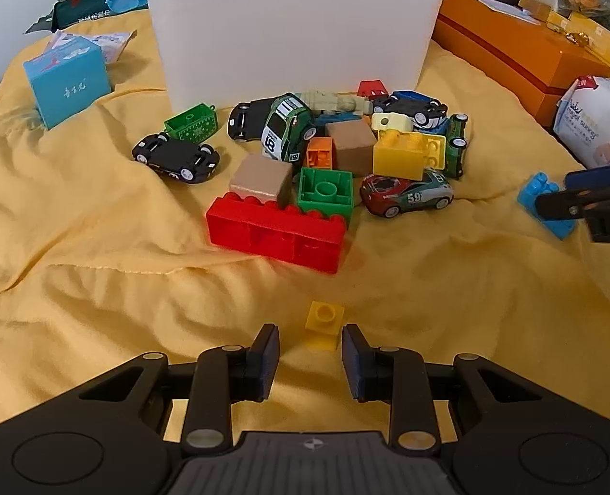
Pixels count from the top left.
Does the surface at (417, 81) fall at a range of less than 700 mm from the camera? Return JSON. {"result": true}
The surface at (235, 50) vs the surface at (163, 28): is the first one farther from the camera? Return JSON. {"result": true}
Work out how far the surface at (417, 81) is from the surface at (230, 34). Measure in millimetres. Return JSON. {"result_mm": 190}
